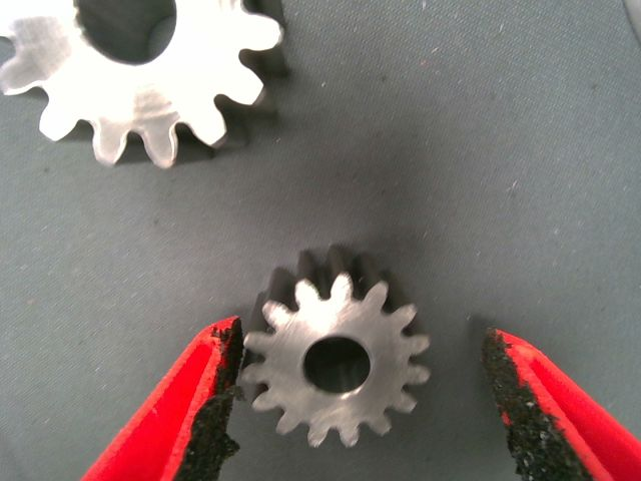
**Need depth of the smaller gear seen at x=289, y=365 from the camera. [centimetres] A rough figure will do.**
8 cm

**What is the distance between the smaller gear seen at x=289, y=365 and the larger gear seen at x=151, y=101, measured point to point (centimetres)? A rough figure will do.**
6 cm

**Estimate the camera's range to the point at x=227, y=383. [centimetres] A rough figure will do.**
8 cm

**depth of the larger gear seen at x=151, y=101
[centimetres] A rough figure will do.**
7 cm

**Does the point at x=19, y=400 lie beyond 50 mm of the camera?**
yes

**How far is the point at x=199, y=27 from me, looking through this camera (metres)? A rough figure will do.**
0.06 m

